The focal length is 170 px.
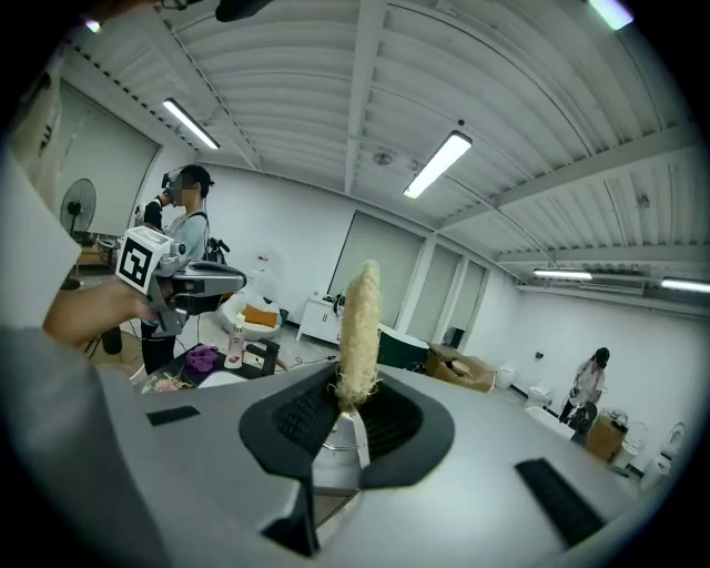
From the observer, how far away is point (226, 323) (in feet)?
6.526

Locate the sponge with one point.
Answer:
(357, 323)

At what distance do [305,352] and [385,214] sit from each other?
2920 millimetres

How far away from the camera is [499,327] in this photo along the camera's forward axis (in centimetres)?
364.1

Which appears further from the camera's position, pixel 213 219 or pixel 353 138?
pixel 213 219

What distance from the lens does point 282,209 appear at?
297.7cm

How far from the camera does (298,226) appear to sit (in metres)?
3.052

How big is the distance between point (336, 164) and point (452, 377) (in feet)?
12.442

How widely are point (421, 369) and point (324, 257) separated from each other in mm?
2613

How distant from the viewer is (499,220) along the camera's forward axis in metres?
2.130

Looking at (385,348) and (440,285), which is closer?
(385,348)

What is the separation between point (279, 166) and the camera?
2677 mm

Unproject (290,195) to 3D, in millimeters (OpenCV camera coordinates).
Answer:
(-1346, -1760, 2972)

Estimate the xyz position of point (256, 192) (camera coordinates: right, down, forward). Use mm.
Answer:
(-2069, -1883, 2876)

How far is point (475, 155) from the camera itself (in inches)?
50.75

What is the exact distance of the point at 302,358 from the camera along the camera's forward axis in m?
2.178

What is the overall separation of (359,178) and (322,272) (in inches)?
72.28

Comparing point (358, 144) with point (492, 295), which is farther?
point (492, 295)
